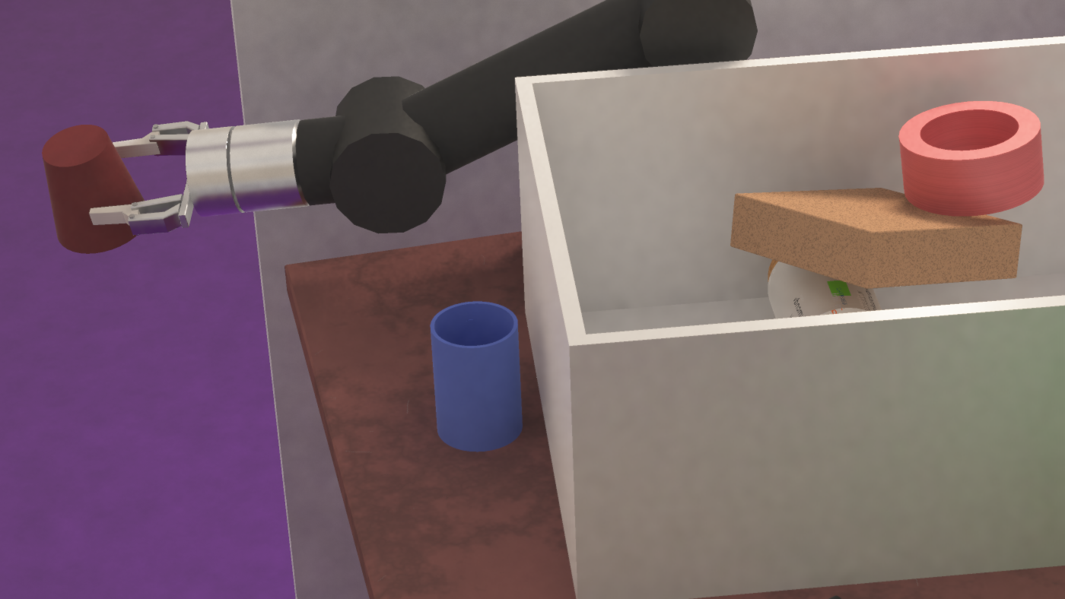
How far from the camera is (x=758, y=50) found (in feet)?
7.63

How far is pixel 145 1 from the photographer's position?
4.86 metres

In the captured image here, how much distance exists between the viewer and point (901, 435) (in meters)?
1.69

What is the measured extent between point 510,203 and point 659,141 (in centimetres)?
38.2

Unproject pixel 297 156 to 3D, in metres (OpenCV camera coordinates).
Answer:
(-0.193, -0.118, 2.030)

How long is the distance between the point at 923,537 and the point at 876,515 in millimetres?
41

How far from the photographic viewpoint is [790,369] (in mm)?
1649

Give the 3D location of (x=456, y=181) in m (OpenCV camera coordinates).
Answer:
(-0.071, -0.112, 2.326)

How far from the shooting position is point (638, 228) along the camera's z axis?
203.2 centimetres

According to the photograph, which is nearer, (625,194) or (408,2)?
(625,194)

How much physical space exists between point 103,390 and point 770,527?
211.4 centimetres

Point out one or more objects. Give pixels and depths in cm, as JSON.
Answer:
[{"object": "cup", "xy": [86, 186], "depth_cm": 205.5}]

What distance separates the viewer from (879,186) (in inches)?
80.04

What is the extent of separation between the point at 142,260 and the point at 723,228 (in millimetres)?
2108

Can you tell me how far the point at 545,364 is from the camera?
1870 millimetres

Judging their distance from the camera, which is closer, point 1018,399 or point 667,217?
point 1018,399

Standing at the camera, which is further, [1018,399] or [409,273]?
[409,273]

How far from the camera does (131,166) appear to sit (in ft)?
14.01
